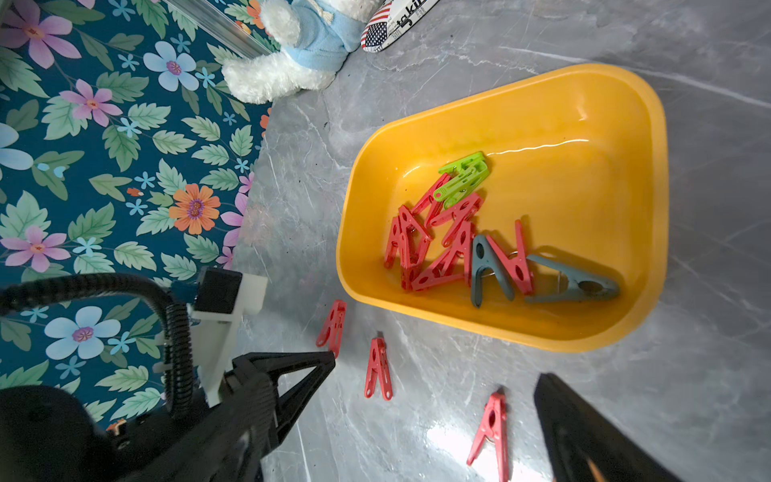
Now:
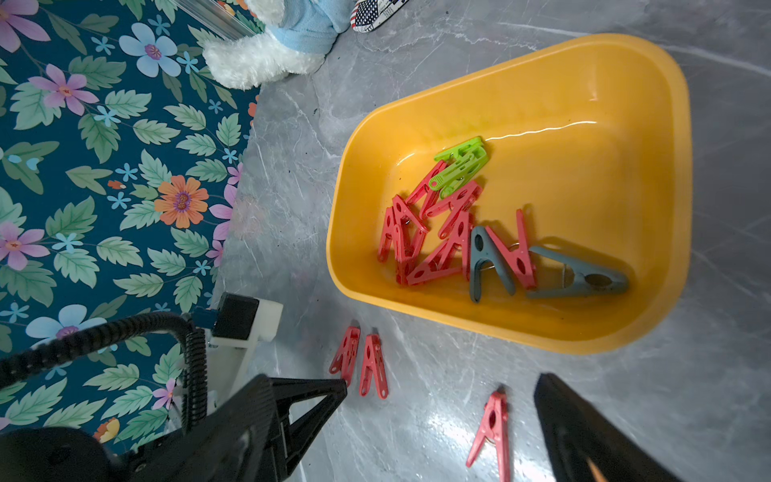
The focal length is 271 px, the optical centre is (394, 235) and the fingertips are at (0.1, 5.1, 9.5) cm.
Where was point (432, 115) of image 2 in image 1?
[437, 131]
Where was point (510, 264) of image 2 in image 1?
[509, 271]
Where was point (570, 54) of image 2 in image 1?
[561, 80]
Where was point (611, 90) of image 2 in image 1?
[600, 113]
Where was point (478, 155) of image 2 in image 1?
[480, 169]
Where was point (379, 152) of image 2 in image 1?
[386, 165]
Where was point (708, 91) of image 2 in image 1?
[692, 113]
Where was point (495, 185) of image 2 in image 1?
[495, 197]
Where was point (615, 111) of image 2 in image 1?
[604, 131]
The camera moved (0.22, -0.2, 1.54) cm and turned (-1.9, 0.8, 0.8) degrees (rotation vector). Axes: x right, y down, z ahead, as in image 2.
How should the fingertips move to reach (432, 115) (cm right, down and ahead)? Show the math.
Match in image 1: (437, 131)
Lens distortion: small
With the camera's turn undone = (437, 131) rotated by (1.9, -0.8, -0.8) degrees = (432, 120)
Disparity in y = 120 - 115 = 5 px, too small to triangulate
Estimated depth: about 23.9 cm
Right of the camera: about 3.3 cm
Down from the camera: about -9.9 cm
From the fingertips = (right, down, depth) - fingertips = (3.3, -9.9, 23.9) - (0.1, 5.1, 9.5) = (3.2, -15.0, 14.4) cm
Would the fingertips close on that exact spot? no
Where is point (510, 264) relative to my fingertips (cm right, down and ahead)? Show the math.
Match in image 1: (509, 271)
Lens distortion: small
With the camera's turn undone = (509, 271) rotated by (1.9, -0.8, -0.8) degrees = (505, 260)
Disparity in x = 505 - 510 = -5 px, too small to triangulate
Estimated depth: about 20.5 cm
Right of the camera: about 8.7 cm
Down from the camera: about 2.0 cm
From the fingertips = (right, down, depth) - fingertips = (8.7, 2.0, 20.5) - (0.1, 5.1, 9.5) = (8.6, -3.1, 11.0) cm
Would the fingertips close on that exact spot? no
